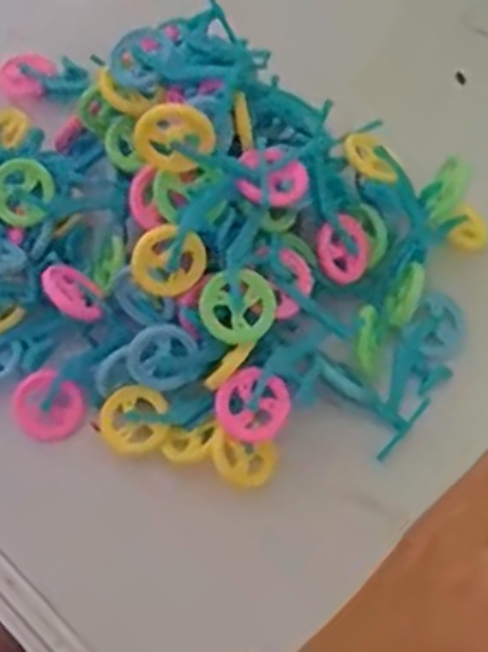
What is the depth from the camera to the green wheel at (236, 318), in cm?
35.0
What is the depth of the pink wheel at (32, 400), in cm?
38.5
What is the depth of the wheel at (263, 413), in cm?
35.8
